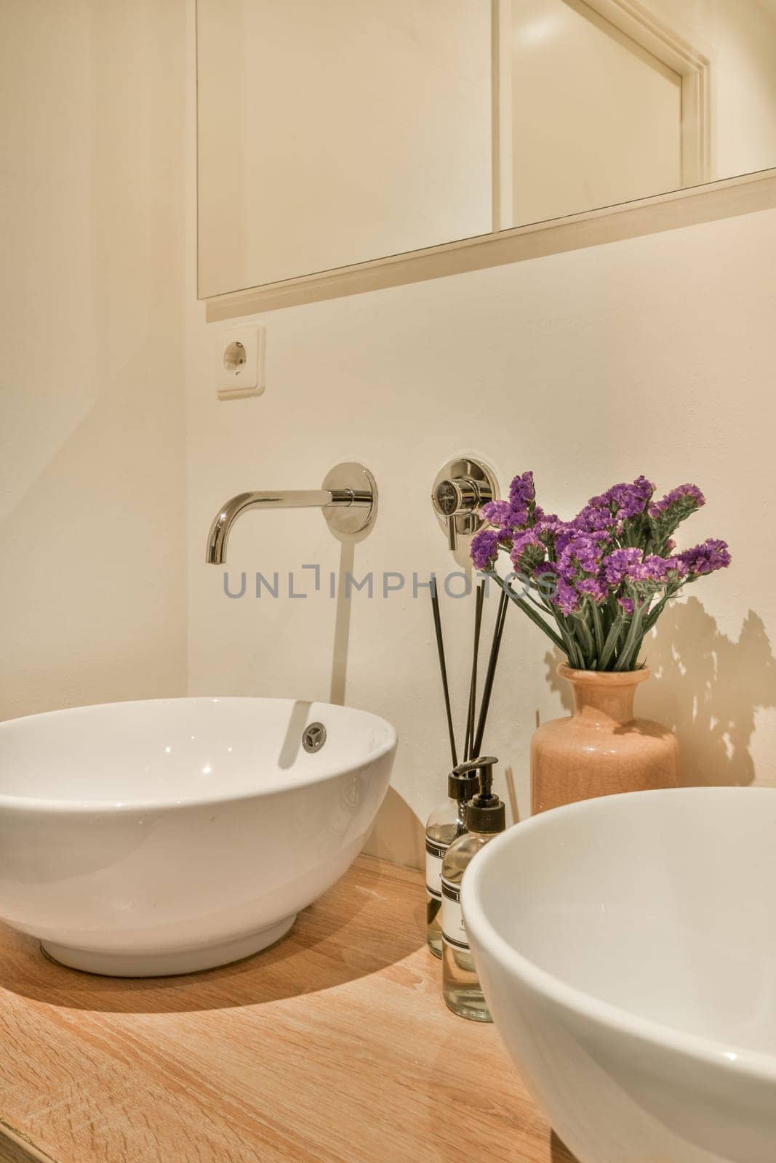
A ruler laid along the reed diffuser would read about 286mm.
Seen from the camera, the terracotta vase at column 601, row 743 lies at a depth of 868mm.
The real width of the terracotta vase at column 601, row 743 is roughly 101mm.
